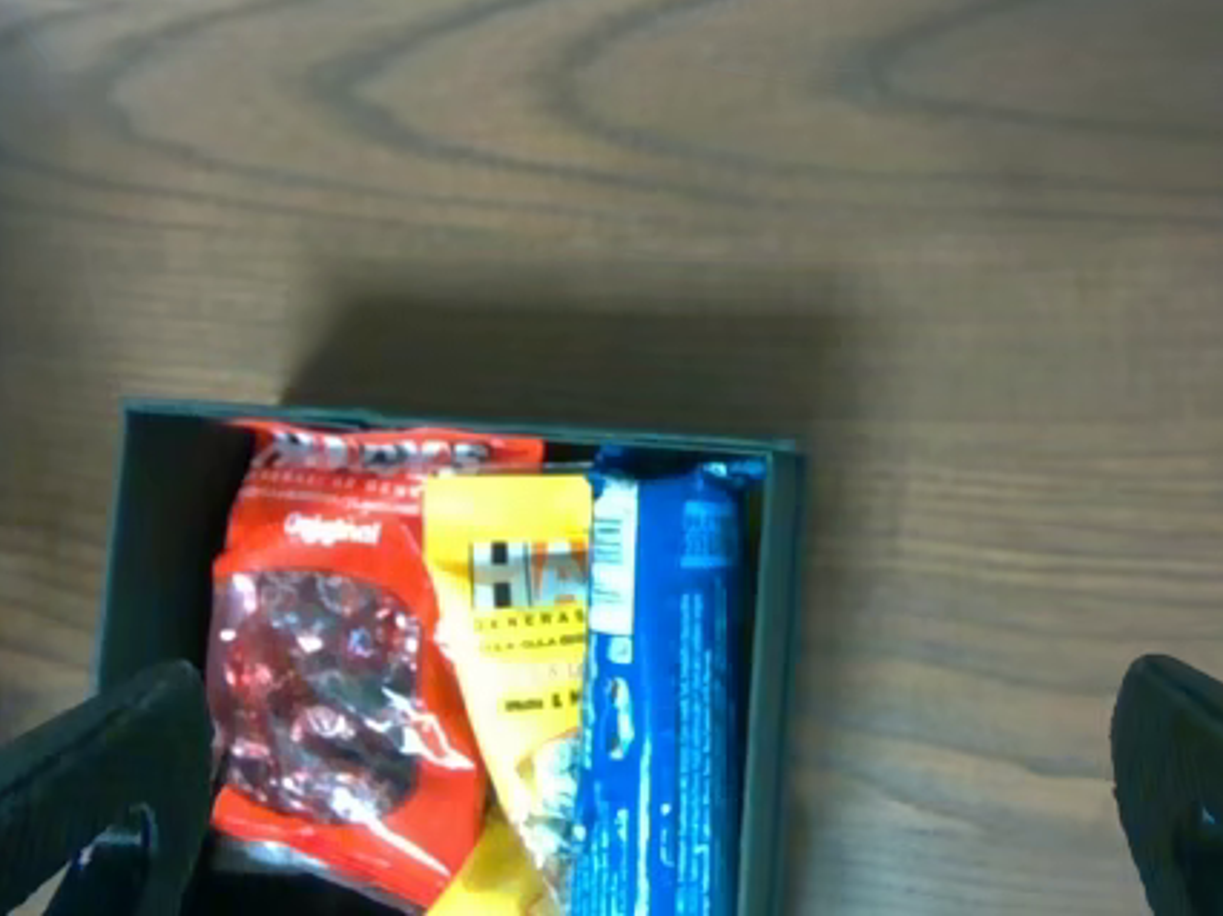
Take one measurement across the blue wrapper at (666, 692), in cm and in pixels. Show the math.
Real span ≈ 3.9 cm
Edge pixels: (588, 689), (737, 696)
Span in pixels = √((737 - 588)² + (696 - 689)²) = 149 px
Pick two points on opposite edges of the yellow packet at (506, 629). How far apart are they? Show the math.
Real span ≈ 9.9 cm
Edge pixels: (506, 475), (506, 816)
Span in pixels = 816 - 475 = 341 px
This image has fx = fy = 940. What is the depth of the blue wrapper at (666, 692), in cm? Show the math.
Distance from the camera = focal length · real span / span in pixels = 940 · 3.9 / 149 = 24.6 cm
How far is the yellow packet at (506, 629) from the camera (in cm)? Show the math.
Distance from the camera = focal length · real span / span in pixels = 940 · 9.9 / 341 = 27.3 cm
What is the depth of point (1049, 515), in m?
0.293
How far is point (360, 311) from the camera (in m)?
0.348
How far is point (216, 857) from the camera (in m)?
0.317
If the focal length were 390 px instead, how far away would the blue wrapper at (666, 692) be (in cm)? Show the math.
Distance from the camera = focal length · real span / span in pixels = 390 · 3.9 / 149 = 10.2 cm
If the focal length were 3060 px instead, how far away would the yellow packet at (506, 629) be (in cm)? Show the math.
Distance from the camera = focal length · real span / span in pixels = 3060 · 9.9 / 341 = 88.8 cm
